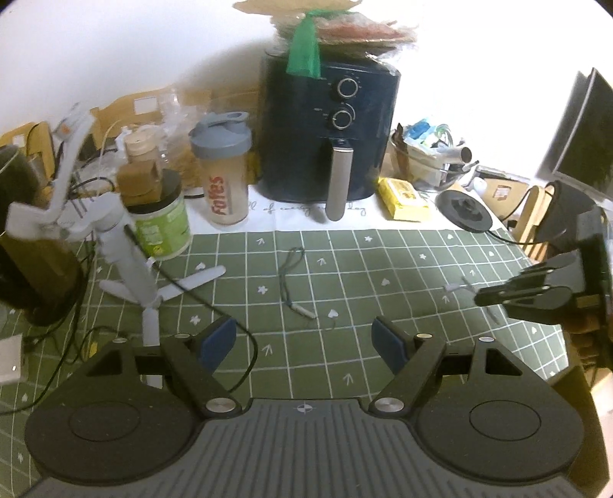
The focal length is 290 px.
- What's the range from the camera to the cloth at column 383, row 261? Report lengths in mm. Return JSON.
- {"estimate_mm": 477}
- Along the viewing direction, how far away is the spot at pixel column 314, row 475? Report lengths in mm. Return JSON.
- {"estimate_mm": 39}
- From where the camera stands, is the yellow packet at column 402, row 199 or the dark air fryer at column 330, row 134 closer? Return JSON.
- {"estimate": "dark air fryer"}
- Which one is more in the foreground, the white tripod stand at column 130, row 264 or the shaker bottle at column 226, row 172? Return JSON.
- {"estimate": "white tripod stand"}
- Range to the spot at pixel column 109, row 66? Report lengths in mm. Return JSON.
- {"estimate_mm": 544}
- I need the actual distance from the cloth at column 383, row 261 to the dark air fryer at column 330, row 134, not the on-screen one. Report lengths in mm. Return JSON.
- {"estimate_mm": 232}
- Let me know whether the spot at pixel column 164, row 131 is farther from the camera than 200 millimeters. Return JSON.
- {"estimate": true}
- The spot at pixel column 325, row 252 closer than the spot at pixel column 355, row 216? Return JSON.
- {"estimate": true}
